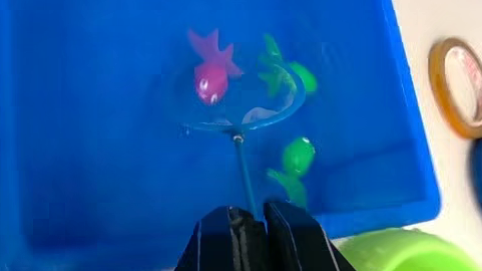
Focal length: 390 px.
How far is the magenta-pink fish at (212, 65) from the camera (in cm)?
21.0
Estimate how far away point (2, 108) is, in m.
0.114
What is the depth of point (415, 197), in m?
0.198
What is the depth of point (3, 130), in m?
0.112
